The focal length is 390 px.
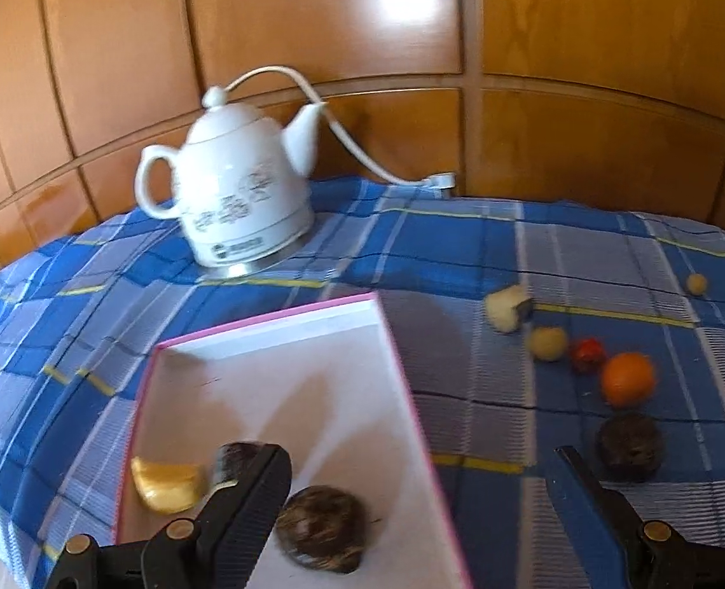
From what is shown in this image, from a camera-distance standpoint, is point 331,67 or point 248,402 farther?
point 331,67

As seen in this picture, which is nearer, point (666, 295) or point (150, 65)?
point (666, 295)

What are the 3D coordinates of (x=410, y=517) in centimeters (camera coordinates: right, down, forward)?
(2.3, 11.8, 18.3)

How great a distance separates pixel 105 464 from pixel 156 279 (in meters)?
0.25

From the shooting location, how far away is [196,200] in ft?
1.21

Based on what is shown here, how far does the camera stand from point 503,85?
1.381 feet

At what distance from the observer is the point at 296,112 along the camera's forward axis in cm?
50.7

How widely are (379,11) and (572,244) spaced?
36.7 cm

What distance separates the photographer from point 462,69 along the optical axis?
0.42 m

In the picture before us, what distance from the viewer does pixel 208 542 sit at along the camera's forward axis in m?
0.07

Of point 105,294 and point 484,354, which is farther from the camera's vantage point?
point 105,294

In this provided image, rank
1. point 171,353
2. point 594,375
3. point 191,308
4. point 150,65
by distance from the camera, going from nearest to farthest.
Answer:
point 594,375, point 171,353, point 191,308, point 150,65

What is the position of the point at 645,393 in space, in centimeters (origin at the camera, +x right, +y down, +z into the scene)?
(18.5, 6.1, 20.2)

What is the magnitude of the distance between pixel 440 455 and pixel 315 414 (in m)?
0.09

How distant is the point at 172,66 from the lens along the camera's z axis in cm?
48.9

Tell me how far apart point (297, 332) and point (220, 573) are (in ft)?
0.80

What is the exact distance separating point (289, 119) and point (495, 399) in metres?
0.46

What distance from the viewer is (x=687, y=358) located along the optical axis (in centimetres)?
23.8

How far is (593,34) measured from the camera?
33.3 centimetres

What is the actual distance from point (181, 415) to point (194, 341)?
60mm

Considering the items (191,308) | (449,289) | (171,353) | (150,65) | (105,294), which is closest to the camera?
(171,353)

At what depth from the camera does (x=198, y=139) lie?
362 mm

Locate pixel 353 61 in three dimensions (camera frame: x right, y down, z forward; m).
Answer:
(-0.022, -0.304, 0.445)
